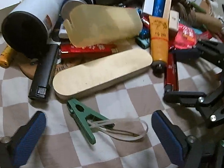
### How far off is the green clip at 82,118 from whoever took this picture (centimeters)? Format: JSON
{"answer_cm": 11.9}

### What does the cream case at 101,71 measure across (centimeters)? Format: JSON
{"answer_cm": 3.5}

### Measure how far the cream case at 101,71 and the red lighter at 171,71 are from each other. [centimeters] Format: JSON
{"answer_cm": 9.6}

